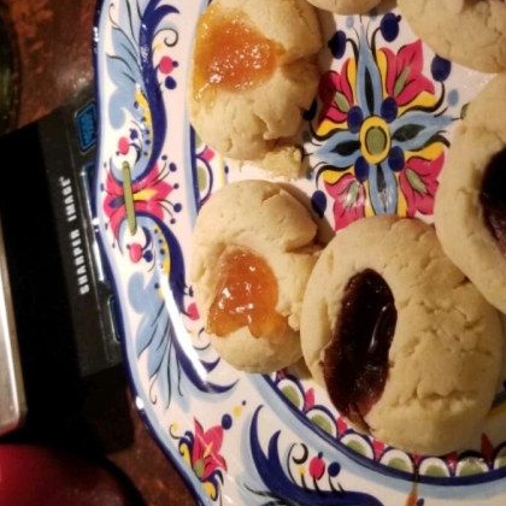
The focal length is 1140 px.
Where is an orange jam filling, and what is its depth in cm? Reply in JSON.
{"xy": [245, 295], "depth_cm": 31.4}
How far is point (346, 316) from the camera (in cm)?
28.6
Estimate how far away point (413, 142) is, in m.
0.301
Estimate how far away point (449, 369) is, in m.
0.271
